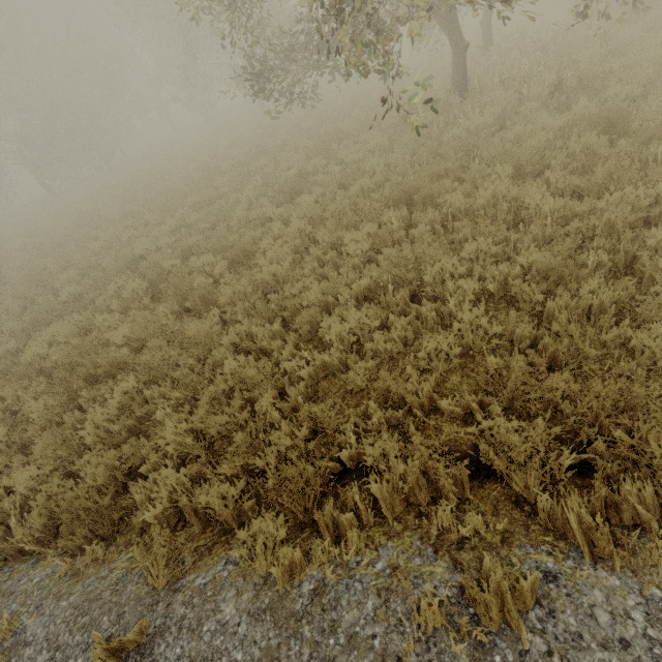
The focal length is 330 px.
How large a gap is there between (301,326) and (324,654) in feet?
12.1

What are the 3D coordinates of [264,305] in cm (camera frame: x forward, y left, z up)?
(557, 112, 43)

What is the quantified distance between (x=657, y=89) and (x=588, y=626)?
988cm

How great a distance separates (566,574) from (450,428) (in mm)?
1441

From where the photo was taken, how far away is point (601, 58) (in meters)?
8.88

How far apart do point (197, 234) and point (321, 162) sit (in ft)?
13.8

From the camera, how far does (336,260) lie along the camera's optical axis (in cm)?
628

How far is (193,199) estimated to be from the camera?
12.1 metres

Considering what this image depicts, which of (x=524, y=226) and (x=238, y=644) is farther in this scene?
(x=524, y=226)

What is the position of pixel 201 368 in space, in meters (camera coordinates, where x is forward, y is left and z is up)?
(5.41, 2.12, -0.62)

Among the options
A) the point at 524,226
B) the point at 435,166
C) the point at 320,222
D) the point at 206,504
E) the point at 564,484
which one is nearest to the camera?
the point at 564,484

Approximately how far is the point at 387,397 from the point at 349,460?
36.3 inches

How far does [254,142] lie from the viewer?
1566 centimetres

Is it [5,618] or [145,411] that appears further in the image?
[145,411]

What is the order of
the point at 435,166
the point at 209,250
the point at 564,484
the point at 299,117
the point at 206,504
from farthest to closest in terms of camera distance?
the point at 299,117 → the point at 209,250 → the point at 435,166 → the point at 206,504 → the point at 564,484

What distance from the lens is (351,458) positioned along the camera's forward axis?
135 inches

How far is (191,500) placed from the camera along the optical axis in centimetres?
343

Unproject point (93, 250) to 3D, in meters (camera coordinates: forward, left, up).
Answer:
(11.59, 8.31, 2.81)

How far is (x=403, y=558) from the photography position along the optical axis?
254 centimetres

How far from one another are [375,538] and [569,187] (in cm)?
633

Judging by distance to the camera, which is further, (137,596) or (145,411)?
(145,411)

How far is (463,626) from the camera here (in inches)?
76.3

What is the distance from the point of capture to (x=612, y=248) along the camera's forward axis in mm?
4234
